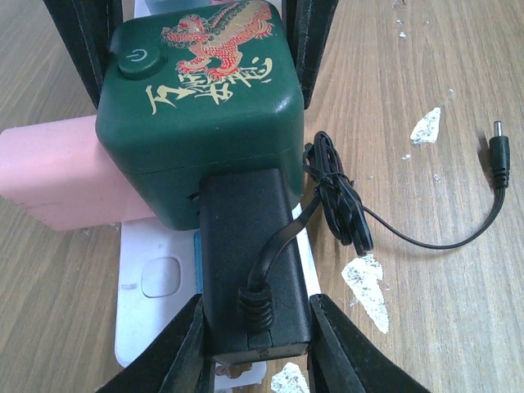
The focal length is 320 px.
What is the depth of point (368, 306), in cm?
14.0
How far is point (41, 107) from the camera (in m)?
0.224
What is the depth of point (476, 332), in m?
0.131
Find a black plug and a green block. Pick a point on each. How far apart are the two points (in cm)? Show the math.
Black plug: pixel (499, 143), depth ≈ 16.0 cm
Green block: pixel (201, 100), depth ≈ 8.2 cm
Offset across the image ≈ 13.6 cm
Depth offset = 16.0 − 8.2 = 7.8 cm
Total distance = √(offset across the image² + depth offset²) = √(13.6² + 7.8²) = 15.7 cm
